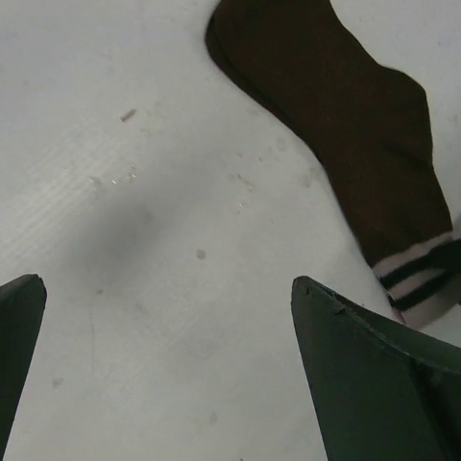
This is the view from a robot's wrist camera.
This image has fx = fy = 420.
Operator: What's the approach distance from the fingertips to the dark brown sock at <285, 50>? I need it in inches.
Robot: 8.3 in.
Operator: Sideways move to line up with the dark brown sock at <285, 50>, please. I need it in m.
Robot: Right: 0.079 m.
